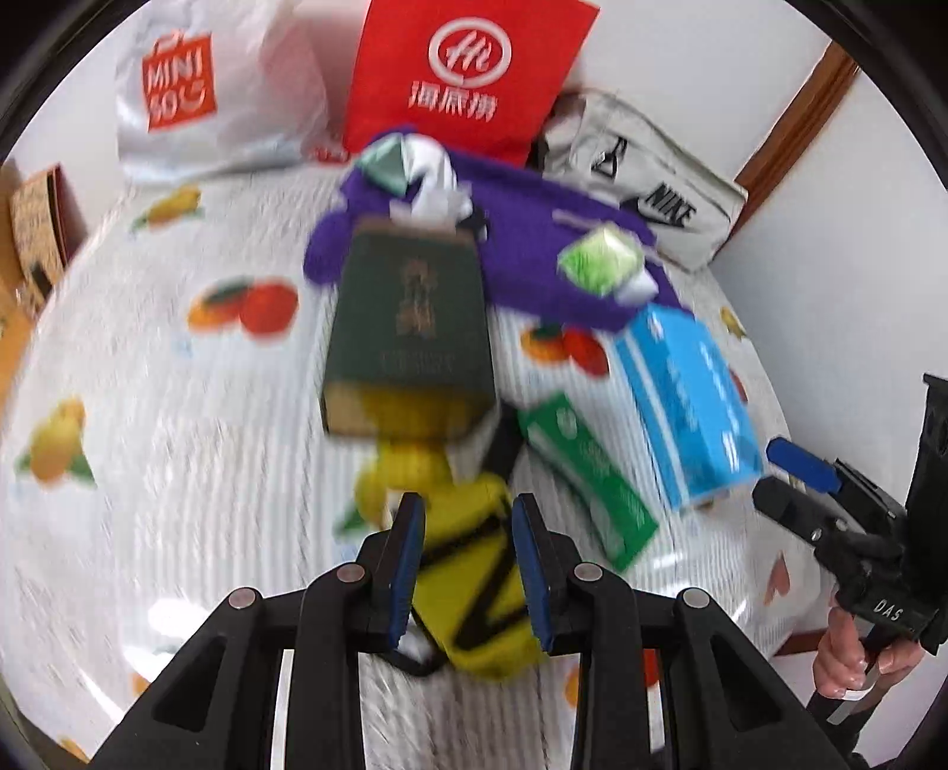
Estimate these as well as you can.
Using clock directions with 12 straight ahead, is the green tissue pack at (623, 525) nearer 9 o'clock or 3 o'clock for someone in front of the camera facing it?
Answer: 9 o'clock
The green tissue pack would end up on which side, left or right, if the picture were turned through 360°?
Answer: right
